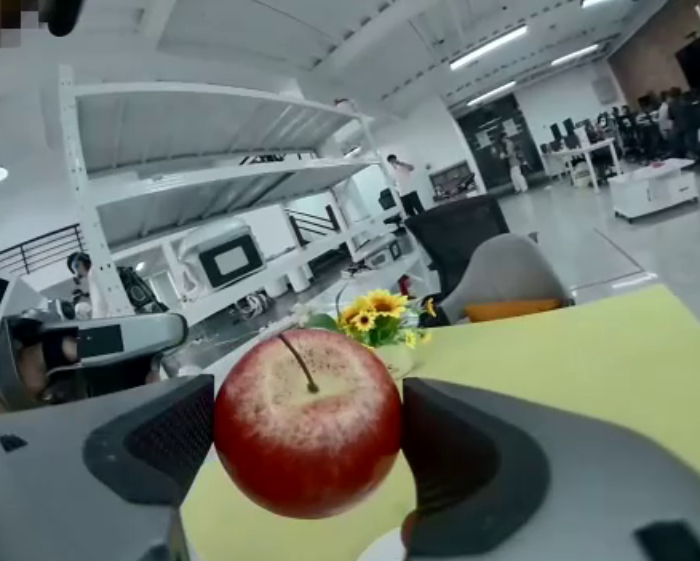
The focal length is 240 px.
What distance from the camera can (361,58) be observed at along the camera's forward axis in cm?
228.4

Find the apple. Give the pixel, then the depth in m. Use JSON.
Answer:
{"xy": [307, 421], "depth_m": 0.070}

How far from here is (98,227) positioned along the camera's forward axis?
1.344 ft

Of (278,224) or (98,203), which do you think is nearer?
(98,203)

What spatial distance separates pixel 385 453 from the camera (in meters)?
0.075

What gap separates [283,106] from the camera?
1138 mm

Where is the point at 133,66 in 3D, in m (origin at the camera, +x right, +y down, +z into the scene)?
(-1.309, -1.372, 0.792)

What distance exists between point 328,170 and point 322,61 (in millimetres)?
1902

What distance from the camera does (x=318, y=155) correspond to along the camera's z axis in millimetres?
2082

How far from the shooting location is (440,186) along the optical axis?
4.685m

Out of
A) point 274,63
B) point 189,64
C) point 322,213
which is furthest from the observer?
point 322,213

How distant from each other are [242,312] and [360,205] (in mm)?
2845

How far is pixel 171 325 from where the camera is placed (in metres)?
0.143

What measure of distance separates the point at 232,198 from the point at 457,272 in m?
1.316

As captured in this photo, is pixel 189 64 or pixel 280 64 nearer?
pixel 189 64

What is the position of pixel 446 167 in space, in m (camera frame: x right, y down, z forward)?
(1.996, -2.212, 4.496)

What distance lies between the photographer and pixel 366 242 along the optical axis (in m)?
1.998

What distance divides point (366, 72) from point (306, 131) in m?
2.044
